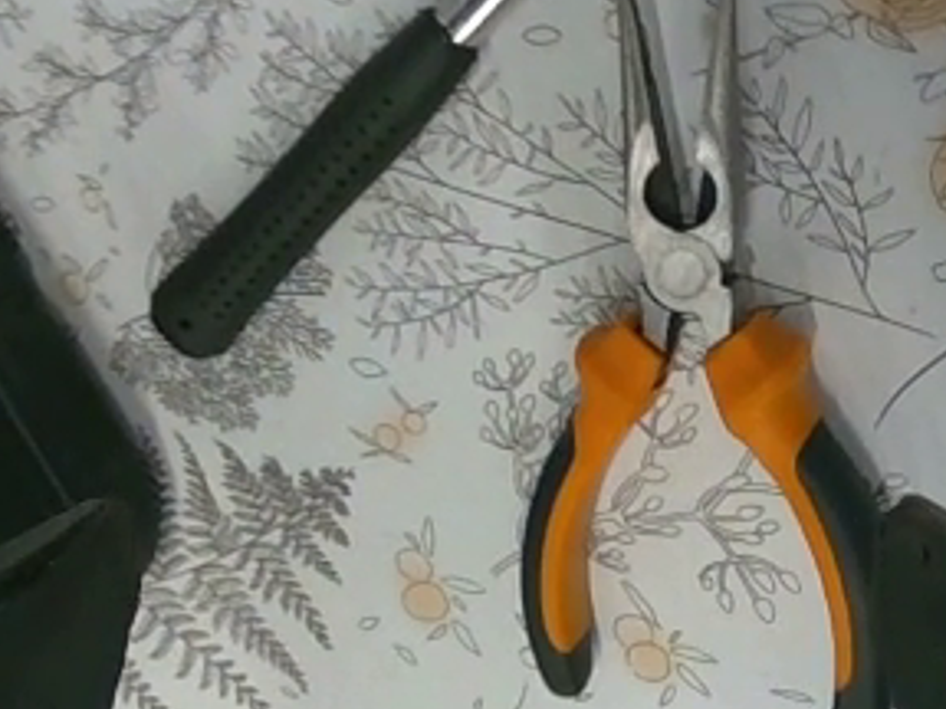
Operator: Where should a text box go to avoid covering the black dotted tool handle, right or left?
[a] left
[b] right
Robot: b
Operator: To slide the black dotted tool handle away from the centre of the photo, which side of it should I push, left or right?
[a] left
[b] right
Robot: b
